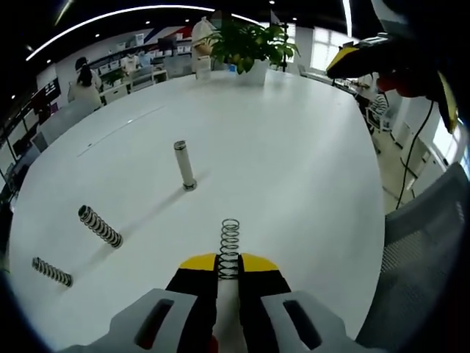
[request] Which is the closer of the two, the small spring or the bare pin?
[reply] the small spring
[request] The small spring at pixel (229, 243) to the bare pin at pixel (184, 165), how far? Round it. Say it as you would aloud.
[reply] nine centimetres
